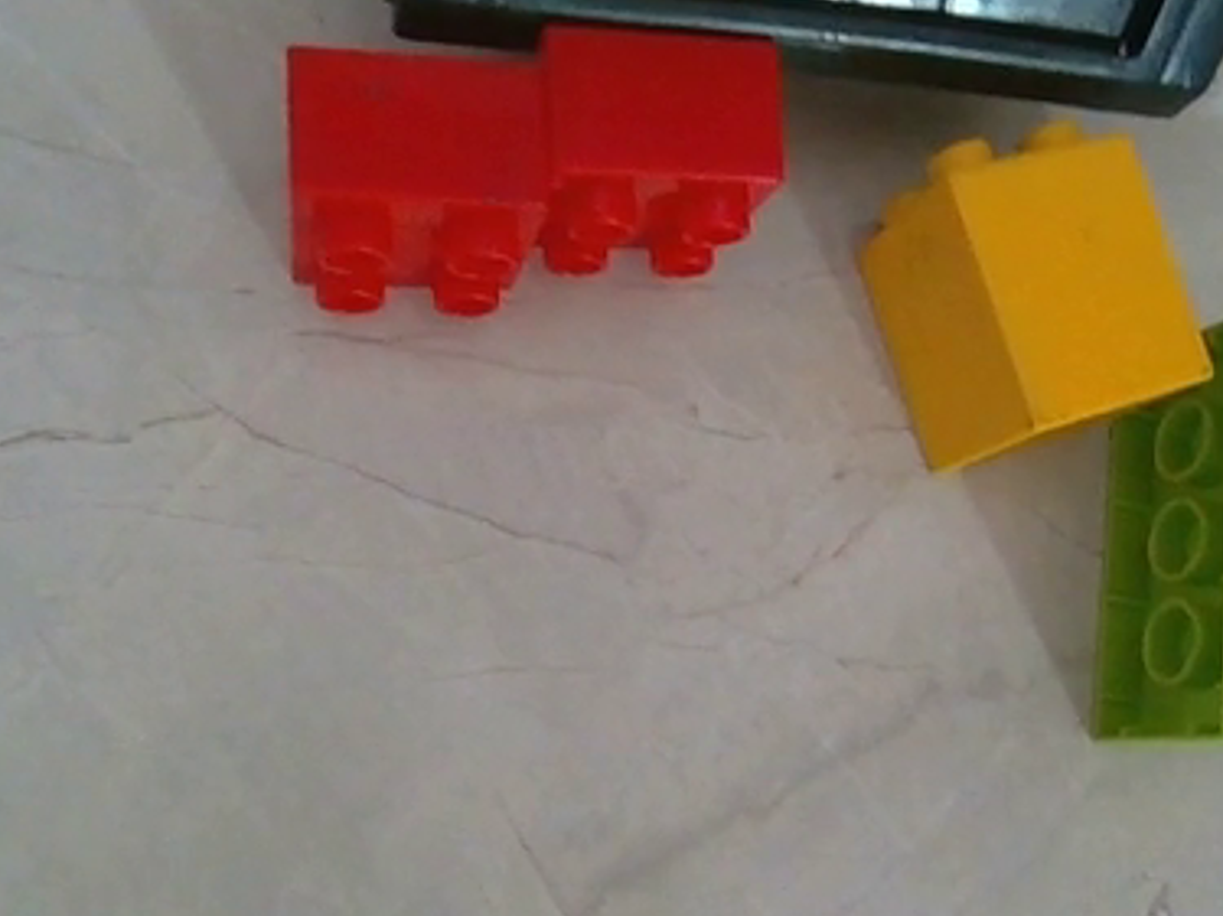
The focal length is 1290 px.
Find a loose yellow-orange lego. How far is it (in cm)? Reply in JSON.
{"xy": [1038, 298], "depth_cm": 17.7}
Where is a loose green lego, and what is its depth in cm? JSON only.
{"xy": [1201, 532], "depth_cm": 19.0}
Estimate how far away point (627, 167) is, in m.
0.163
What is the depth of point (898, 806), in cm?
19.5
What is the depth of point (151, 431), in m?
0.173
